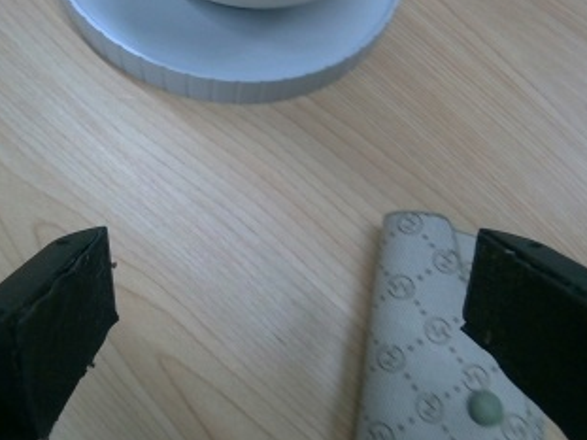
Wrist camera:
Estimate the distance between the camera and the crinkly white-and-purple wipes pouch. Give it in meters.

I can't tell, because I don't see any crinkly white-and-purple wipes pouch.

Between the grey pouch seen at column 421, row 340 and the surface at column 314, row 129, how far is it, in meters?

~0.095 meters

